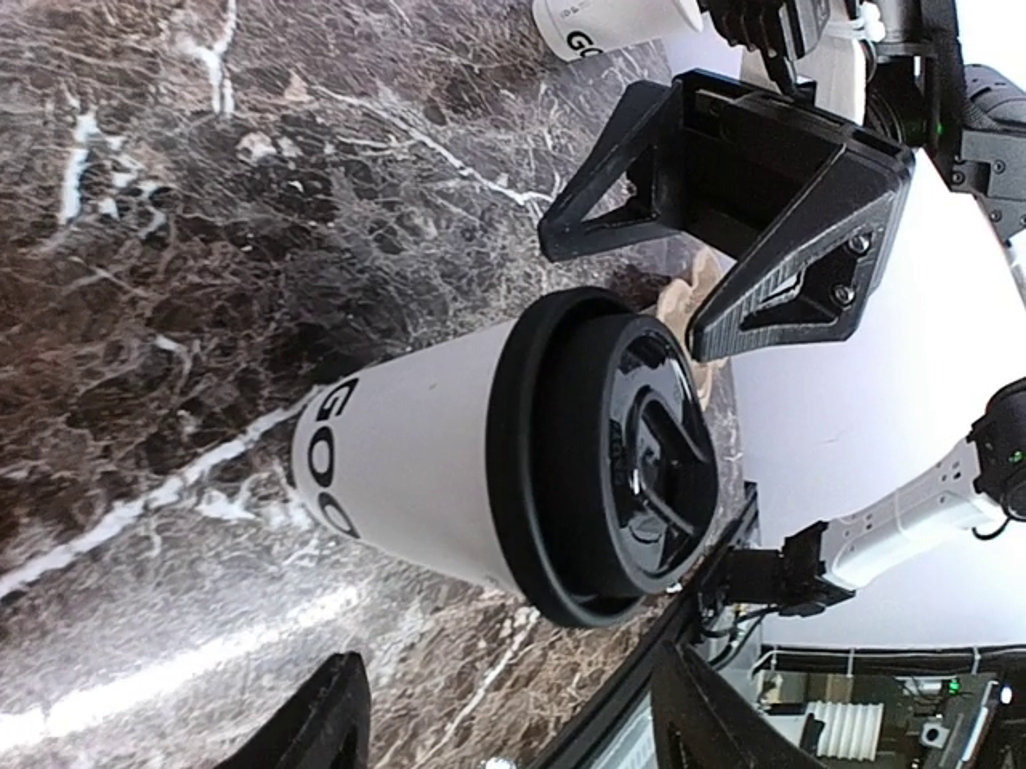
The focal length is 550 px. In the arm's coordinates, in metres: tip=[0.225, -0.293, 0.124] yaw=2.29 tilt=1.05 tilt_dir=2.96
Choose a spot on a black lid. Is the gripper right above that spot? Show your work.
Black lid: pixel (600, 447)
Spot straight below the gripper: (234, 585)
Error right in the image ≈ 0.020 m
Error up in the image ≈ 0.044 m
Image right, in the arm's axes = (cos(yaw), sin(yaw)) = (cos(2.29), sin(2.29)) = (-0.659, 0.752)
Image up, in the arm's axes = (-sin(yaw), cos(yaw)) = (-0.752, -0.659)
Move = error right · image right + error up · image up = 0.020 · (-0.659, 0.752) + 0.044 · (-0.752, -0.659) = (-0.046, -0.014) m
Goal = tip + move = (0.225, -0.293) + (-0.046, -0.014) = (0.179, -0.307) m
Length of the move = √((-0.046)² + (-0.014)²) = 0.048 m
Lined up (within 0.02 m)? 0.048 ≥ 0.02, so no
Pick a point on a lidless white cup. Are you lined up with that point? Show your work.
Lidless white cup: pixel (579, 28)
Spot straight below the gripper: (234, 585)
Error right in the image ≈ 0.197 m
Error up in the image ≈ 0.351 m
Image right, in the arm's axes = (cos(yaw), sin(yaw)) = (cos(2.29), sin(2.29)) = (-0.659, 0.752)
Image up, in the arm's axes = (-sin(yaw), cos(yaw)) = (-0.752, -0.659)
Move = error right · image right + error up · image up = 0.197 · (-0.659, 0.752) + 0.351 · (-0.752, -0.659) = (-0.394, -0.083) m
Goal = tip + move = (0.225, -0.293) + (-0.394, -0.083) = (-0.169, -0.376) m
Length of the move = √((-0.394)² + (-0.083)²) = 0.403 m
Lined up (within 0.02 m)? 0.403 ≥ 0.02, so no
